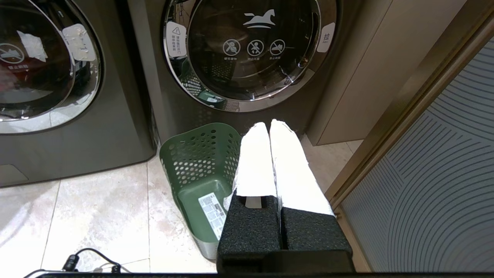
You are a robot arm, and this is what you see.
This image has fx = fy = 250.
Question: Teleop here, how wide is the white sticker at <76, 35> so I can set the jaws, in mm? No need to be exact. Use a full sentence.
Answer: From the image, the width of the white sticker at <76, 35> is estimated at 60 mm.

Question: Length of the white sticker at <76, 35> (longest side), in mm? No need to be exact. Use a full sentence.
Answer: End to end, the white sticker at <76, 35> spans about 92 mm.

